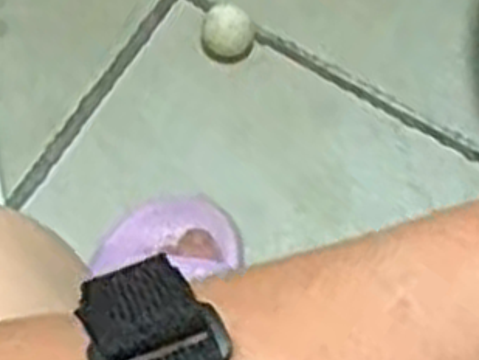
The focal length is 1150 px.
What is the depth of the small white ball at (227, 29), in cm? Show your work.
Edges: (227, 3), (227, 61)
Real size ≈ 4.3 cm
Apparent size = 61 - 3 = 58 px
Distance from the camera = focal length × real size / apparent size = 1150 × 4.3 / 58 = 85.3 cm
